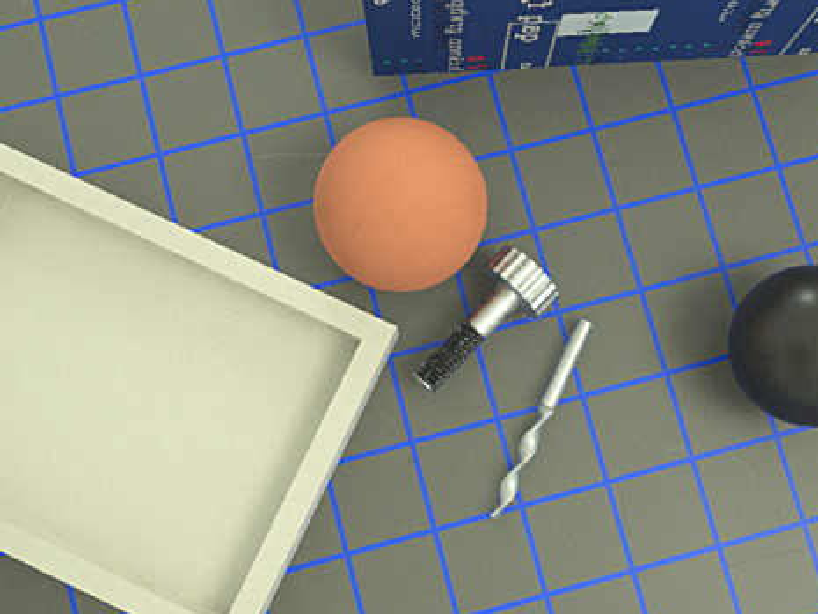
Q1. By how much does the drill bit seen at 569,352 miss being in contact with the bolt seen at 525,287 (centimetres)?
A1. about 0.9 cm

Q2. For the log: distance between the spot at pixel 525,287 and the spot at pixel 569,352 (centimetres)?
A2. about 2.4 cm

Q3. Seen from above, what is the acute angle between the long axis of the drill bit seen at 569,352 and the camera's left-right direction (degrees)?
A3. about 64°

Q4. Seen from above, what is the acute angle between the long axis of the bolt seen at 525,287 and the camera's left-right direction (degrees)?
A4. about 46°

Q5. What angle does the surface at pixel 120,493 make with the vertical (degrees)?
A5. about 90°

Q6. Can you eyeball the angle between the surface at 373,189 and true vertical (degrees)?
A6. about 74°

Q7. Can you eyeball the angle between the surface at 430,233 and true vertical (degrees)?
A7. about 51°

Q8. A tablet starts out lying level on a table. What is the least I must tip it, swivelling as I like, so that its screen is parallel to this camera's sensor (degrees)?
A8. about 10°

